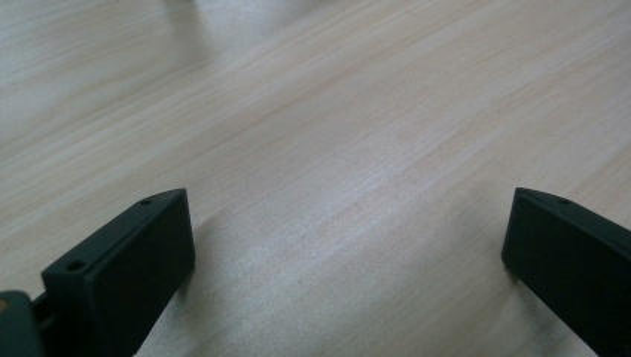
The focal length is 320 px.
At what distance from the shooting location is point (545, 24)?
17.4cm

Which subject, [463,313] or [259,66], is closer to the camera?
[463,313]

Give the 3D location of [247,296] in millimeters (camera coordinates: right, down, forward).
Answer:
(-23, 40, 110)

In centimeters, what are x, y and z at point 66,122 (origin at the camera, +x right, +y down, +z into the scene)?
(-10.8, -2.4, 13.9)

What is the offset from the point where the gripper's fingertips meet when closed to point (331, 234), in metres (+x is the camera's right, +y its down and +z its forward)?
(-0.004, 0.013, 0.006)

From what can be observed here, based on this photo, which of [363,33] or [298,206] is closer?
[298,206]

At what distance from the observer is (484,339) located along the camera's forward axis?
104mm

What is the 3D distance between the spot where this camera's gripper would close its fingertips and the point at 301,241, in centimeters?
2.2

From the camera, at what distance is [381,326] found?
0.347ft

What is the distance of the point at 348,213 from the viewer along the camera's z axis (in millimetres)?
123

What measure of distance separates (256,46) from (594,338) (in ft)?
0.536

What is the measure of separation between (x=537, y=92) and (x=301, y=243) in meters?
0.132

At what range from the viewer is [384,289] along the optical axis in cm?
11.1

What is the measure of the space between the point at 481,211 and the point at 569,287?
52 millimetres

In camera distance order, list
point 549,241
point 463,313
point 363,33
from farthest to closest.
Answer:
point 363,33, point 463,313, point 549,241

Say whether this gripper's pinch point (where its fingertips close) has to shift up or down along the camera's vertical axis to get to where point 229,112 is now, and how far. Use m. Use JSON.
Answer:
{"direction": "up", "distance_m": 0.037}

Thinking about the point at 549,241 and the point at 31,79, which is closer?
the point at 549,241

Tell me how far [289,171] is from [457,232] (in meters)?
0.069

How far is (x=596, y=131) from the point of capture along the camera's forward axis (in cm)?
14.2

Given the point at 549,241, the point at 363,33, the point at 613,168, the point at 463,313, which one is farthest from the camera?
the point at 363,33

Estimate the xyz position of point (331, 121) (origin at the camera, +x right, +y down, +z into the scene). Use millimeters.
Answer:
(7, -25, 142)

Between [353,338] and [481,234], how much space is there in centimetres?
6.1

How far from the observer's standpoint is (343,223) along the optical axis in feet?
0.399

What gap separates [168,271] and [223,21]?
14.0 cm

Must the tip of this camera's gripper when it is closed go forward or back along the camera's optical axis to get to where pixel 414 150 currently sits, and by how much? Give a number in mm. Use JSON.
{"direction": "forward", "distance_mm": 23}

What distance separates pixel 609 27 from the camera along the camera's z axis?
173mm

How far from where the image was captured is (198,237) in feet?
0.393
